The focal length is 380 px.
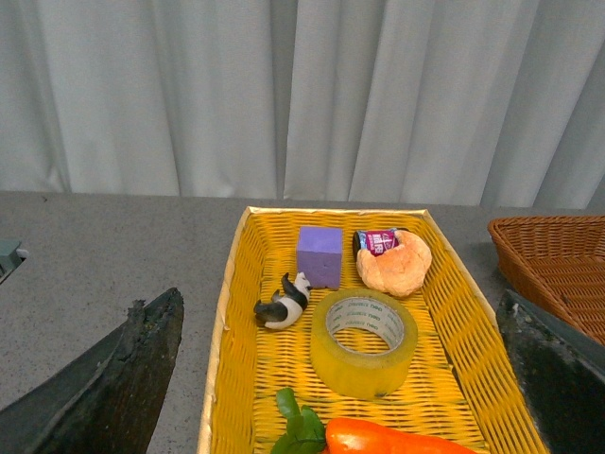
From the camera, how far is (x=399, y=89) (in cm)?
59.9

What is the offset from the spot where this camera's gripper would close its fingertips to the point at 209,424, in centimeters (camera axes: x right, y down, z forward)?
(-7.8, 12.2, 17.4)

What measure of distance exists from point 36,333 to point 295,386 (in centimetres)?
30.4

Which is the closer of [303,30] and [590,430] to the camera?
[590,430]

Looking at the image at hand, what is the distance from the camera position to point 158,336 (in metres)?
0.08

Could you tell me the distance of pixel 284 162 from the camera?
0.69 m

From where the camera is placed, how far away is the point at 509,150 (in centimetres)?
70.0

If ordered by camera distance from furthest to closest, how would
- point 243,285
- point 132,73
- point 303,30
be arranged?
point 132,73
point 303,30
point 243,285

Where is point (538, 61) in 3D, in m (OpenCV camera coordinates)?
(0.389, -0.282, 0.615)

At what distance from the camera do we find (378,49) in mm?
561

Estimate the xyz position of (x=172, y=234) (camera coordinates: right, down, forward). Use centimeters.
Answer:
(-20.8, 0.2, 60.7)

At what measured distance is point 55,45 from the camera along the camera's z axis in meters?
0.56

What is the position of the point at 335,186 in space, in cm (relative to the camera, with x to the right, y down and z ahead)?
(6.3, -8.7, 71.5)

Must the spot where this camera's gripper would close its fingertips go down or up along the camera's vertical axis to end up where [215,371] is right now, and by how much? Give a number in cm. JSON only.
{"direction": "down", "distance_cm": 9.7}

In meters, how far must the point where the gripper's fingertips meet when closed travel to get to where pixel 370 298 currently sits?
0.33

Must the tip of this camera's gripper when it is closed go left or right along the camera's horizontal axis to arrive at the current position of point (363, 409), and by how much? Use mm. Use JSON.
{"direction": "right", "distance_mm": 49}

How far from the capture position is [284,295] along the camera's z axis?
1.466ft

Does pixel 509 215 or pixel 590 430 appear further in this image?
pixel 509 215

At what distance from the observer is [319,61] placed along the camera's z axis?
1.859 feet

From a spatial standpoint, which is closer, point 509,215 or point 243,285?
point 243,285

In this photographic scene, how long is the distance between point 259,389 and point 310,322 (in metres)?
0.11

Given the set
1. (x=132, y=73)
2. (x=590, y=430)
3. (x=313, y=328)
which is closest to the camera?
(x=590, y=430)

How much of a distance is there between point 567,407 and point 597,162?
822 mm

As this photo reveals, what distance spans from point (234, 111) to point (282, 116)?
3.16 inches

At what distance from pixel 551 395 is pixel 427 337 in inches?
15.14

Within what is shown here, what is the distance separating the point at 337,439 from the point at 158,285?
1.031 ft

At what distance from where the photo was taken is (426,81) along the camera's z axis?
2.017ft
